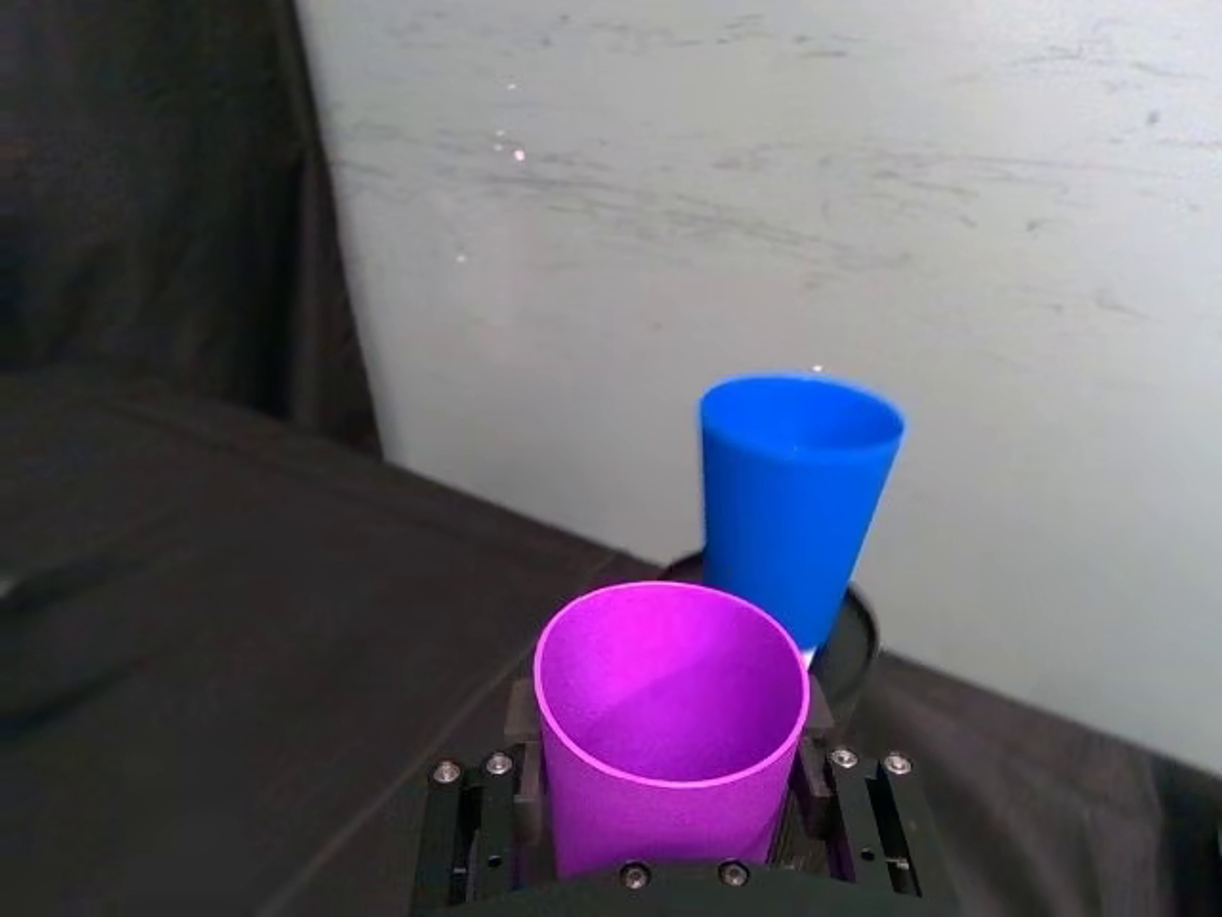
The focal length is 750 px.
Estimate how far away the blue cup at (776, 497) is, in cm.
23.1
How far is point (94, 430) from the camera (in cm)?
58.6
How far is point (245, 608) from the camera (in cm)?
40.9
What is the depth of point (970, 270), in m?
0.536
